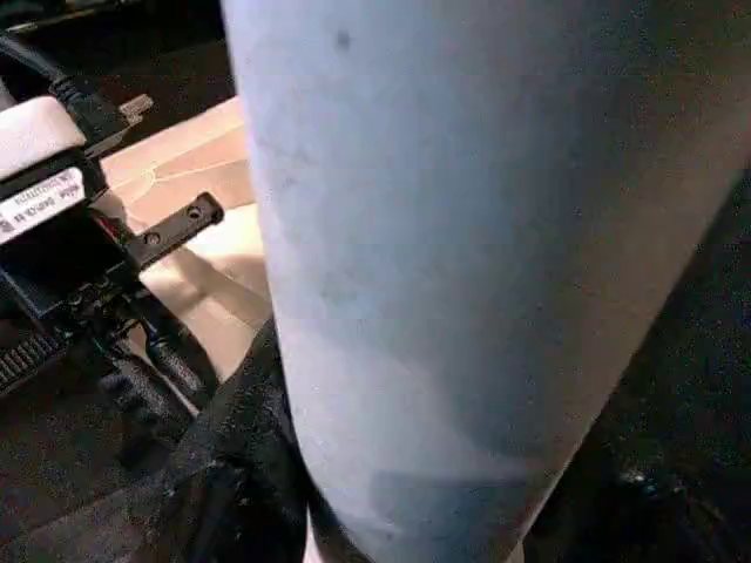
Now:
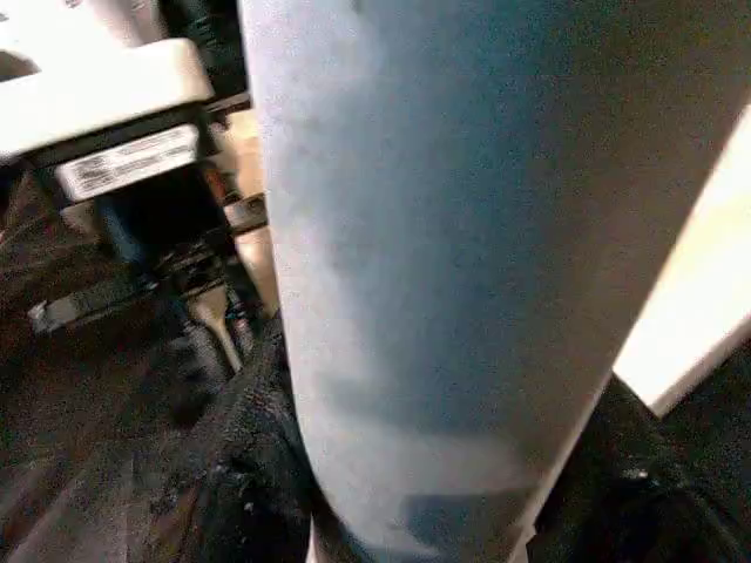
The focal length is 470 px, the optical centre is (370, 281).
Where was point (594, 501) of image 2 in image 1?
on the gripper
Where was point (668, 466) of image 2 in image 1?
on the gripper
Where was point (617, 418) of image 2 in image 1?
on the gripper
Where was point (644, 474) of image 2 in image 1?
on the gripper
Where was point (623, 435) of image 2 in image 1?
on the gripper
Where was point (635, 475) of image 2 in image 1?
on the gripper
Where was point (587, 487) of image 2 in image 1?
on the gripper
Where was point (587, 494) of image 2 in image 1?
on the gripper
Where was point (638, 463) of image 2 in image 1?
on the gripper
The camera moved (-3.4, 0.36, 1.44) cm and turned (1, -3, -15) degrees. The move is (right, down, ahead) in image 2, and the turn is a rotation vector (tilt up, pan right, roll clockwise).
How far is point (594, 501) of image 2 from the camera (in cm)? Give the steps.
Match in image 1: it moves with the camera, so can't triangulate
Depth by eye ≈ 6.8 cm
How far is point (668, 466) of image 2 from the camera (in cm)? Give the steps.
Match in image 1: it moves with the camera, so can't triangulate
Depth by eye ≈ 6.3 cm
